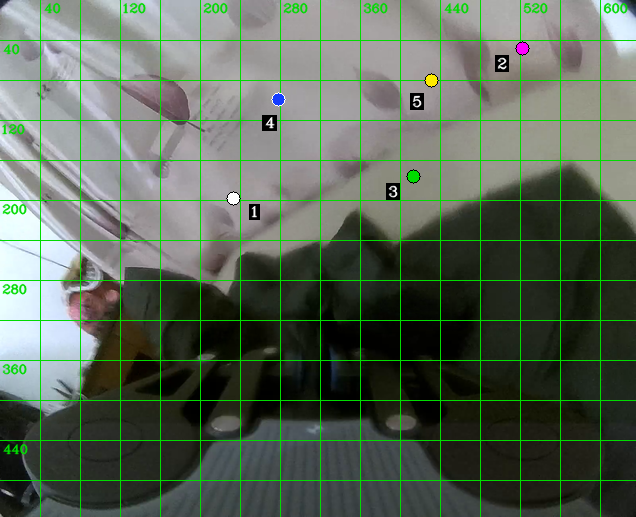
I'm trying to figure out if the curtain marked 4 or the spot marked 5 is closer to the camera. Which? the spot marked 5
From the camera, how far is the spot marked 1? 680 mm
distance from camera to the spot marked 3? 396 mm
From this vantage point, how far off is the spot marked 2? 236 mm
